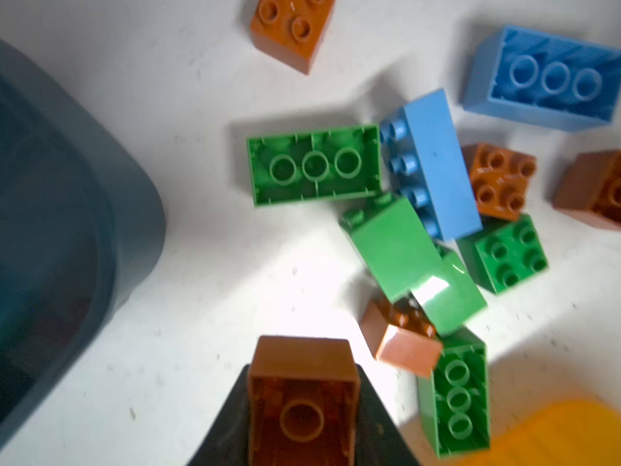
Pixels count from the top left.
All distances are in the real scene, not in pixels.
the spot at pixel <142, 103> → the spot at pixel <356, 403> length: 17 cm
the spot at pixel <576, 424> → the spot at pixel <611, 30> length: 21 cm
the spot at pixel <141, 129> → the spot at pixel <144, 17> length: 5 cm
